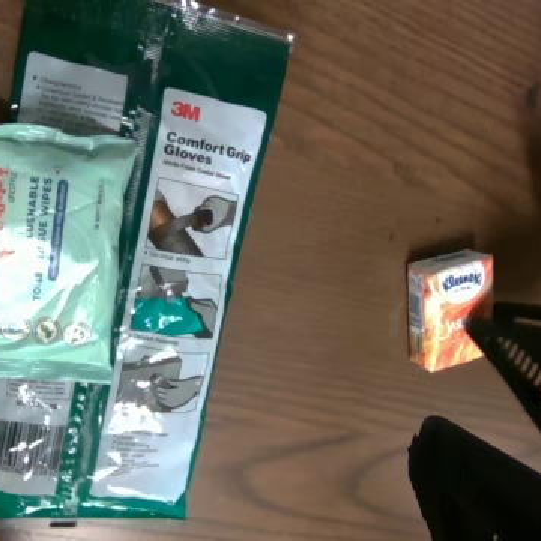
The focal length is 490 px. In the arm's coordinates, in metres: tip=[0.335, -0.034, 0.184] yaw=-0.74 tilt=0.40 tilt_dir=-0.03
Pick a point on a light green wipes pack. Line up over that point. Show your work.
Light green wipes pack: pixel (50, 175)
Spot straight below the gripper: (101, 277)
Gap right in the image ~ -0.023 m
Gap up in the image ~ 0.050 m
Image right, in the arm's axes = (cos(yaw), sin(yaw)) = (cos(-0.74), sin(-0.74)) = (0.738, -0.674)
Image up, in the arm's axes = (-sin(yaw), cos(yaw)) = (0.674, 0.738)
Move = gap right * image right + gap up * image up = -0.023 * (0.738, -0.674) + 0.050 * (0.674, 0.738) = (0.017, 0.052) m
Goal = tip + move = (0.335, -0.034) + (0.017, 0.052) = (0.352, 0.018) m
Length of the move = sqrt(0.017**2 + 0.052**2) = 0.055 m
Lined up to begin with (within 0.02 m)? 0.055 >= 0.02, so no
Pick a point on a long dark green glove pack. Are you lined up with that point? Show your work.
Long dark green glove pack: pixel (157, 72)
Spot straight below the gripper: (101, 277)
Gap right in the image ~ 0.033 m
Gap up in the image ~ 0.102 m
Image right, in the arm's axes = (cos(yaw), sin(yaw)) = (cos(-0.74), sin(-0.74)) = (0.738, -0.674)
Image up, in the arm's axes = (-sin(yaw), cos(yaw)) = (0.674, 0.738)
Move = gap right * image right + gap up * image up = 0.033 * (0.738, -0.674) + 0.102 * (0.674, 0.738) = (0.093, 0.053) m
Goal = tip + move = (0.335, -0.034) + (0.093, 0.053) = (0.428, 0.019) m
Length of the move = sqrt(0.093**2 + 0.053**2) = 0.107 m
Lined up (within 0.02 m)? 0.107 >= 0.02, so no
